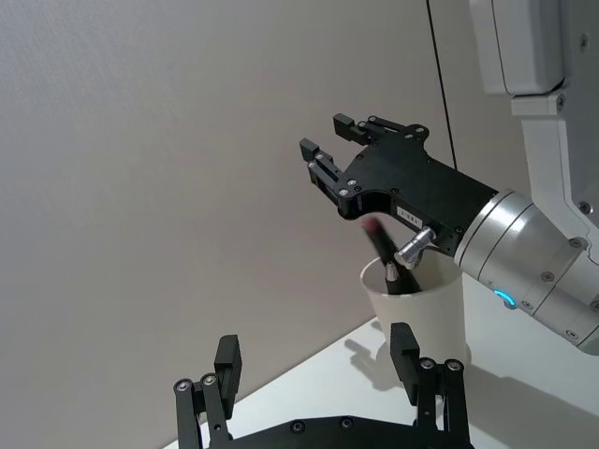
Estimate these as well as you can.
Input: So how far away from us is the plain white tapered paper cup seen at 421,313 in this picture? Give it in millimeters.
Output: about 293 mm
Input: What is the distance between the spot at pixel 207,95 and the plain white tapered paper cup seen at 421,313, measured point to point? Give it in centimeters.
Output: about 27.3 cm
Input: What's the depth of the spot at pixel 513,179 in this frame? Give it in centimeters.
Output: about 56.6 cm
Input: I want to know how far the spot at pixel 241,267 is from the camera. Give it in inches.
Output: about 15.3 in
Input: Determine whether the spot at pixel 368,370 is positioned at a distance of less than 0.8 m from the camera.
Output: yes
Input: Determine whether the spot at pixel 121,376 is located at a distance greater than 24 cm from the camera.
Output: yes
